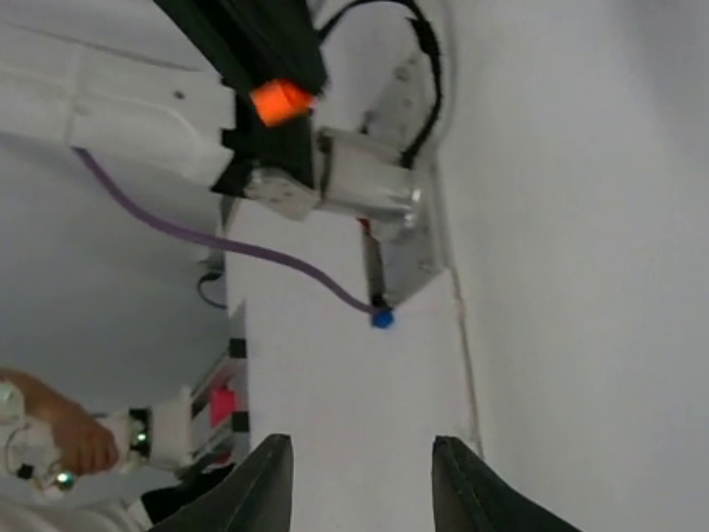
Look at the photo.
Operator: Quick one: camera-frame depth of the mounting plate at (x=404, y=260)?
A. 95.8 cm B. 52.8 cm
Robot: B
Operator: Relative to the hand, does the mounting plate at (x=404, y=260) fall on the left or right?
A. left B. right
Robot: B
